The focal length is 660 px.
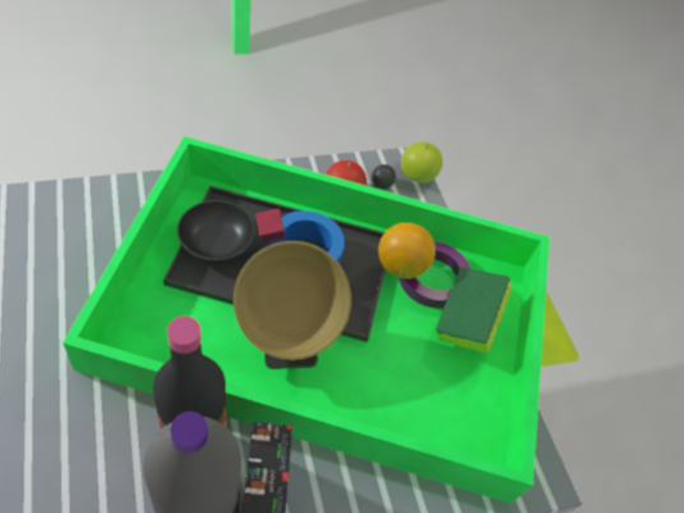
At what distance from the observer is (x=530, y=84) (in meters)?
2.41

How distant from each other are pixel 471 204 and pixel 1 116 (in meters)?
1.44

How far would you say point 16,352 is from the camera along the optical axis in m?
0.88

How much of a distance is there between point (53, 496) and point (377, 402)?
424mm

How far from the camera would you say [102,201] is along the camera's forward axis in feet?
3.46

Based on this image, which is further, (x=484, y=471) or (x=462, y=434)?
(x=462, y=434)

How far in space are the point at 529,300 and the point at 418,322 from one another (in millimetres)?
167

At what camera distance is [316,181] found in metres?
1.05

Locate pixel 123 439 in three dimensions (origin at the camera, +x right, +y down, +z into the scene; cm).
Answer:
(-27.7, 23.3, 83.5)

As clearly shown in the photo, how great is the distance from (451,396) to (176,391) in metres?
0.43

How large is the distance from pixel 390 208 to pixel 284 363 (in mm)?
317

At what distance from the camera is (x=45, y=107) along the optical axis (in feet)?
6.59

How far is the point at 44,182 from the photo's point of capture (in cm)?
106.2

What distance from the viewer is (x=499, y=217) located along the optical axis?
2.00m

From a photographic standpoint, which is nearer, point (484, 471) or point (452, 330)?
point (484, 471)

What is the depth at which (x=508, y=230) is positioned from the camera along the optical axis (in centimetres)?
103.8

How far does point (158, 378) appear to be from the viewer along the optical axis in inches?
26.56

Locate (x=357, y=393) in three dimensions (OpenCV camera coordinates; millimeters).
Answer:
(21, 188, 916)

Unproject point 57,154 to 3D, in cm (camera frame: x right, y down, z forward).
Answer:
(-82.7, -29.6, 190.2)

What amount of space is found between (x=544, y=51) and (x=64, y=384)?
2.23 meters
